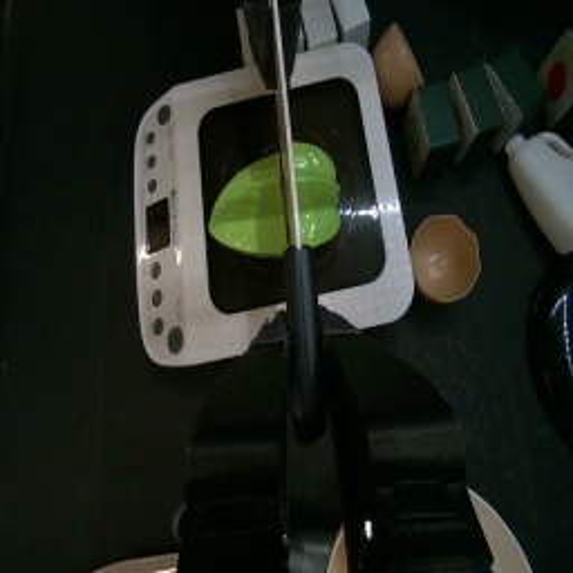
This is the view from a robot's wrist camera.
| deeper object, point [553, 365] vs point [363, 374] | Point [553, 365] |
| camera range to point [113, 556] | 232mm |
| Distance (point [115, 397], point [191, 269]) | 95mm |
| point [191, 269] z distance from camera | 232mm |
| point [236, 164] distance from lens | 244mm |
